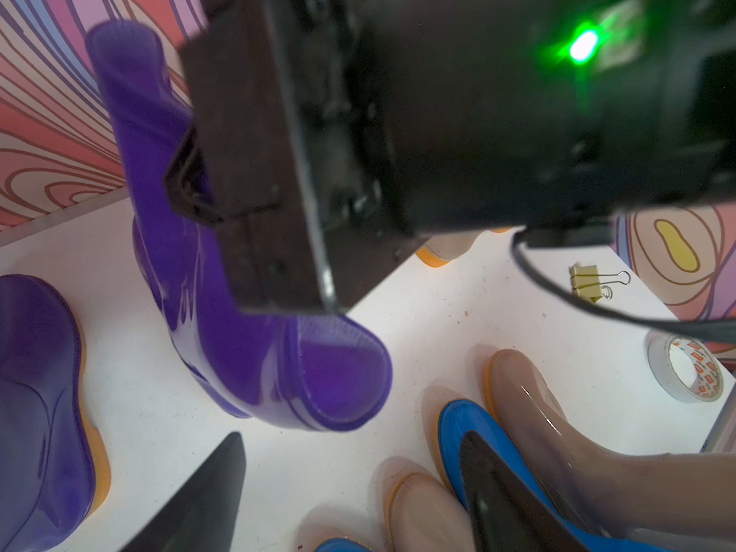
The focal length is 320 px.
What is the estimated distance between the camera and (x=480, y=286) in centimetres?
48.2

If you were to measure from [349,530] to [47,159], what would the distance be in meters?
0.516

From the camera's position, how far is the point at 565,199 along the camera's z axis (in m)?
0.066

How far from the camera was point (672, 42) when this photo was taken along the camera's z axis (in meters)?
0.051

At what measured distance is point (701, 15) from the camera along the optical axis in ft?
0.161

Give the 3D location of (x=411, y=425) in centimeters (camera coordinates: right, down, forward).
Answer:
(5.1, 16.6, 38.1)

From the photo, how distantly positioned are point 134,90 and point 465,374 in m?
0.419

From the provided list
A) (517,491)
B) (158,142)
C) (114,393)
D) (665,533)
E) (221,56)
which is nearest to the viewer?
(221,56)

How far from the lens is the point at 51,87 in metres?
0.307

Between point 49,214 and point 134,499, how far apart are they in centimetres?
35.0

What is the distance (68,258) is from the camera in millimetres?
360

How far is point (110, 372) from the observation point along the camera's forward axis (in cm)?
32.7

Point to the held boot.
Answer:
(212, 287)

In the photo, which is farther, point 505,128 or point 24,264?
point 24,264

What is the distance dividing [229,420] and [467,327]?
319mm

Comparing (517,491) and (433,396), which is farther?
(433,396)

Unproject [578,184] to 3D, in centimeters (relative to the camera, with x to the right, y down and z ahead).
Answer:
(4.1, -1.7, 6.3)

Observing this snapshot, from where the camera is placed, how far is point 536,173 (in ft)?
0.209
